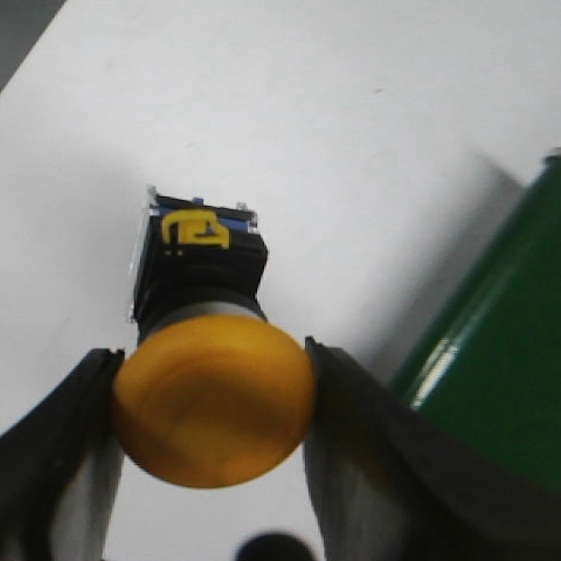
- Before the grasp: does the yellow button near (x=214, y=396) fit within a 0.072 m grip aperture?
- Yes.
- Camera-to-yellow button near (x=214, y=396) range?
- 0.102 m.
